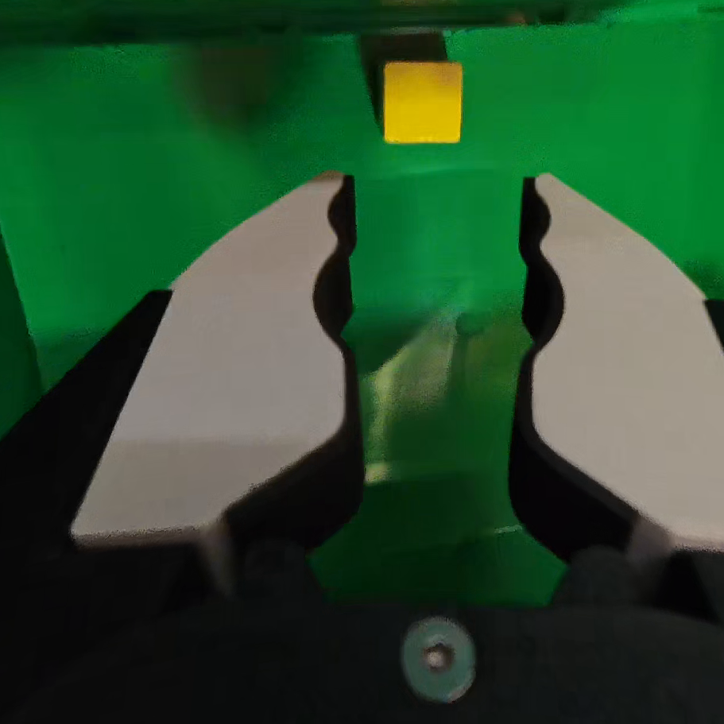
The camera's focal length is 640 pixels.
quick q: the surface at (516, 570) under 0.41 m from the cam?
Yes

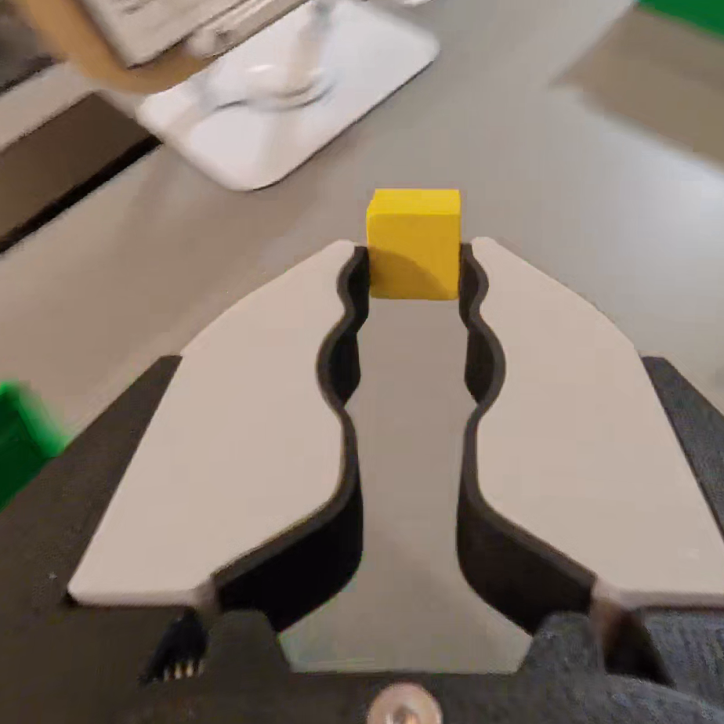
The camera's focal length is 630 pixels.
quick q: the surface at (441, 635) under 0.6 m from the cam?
Yes

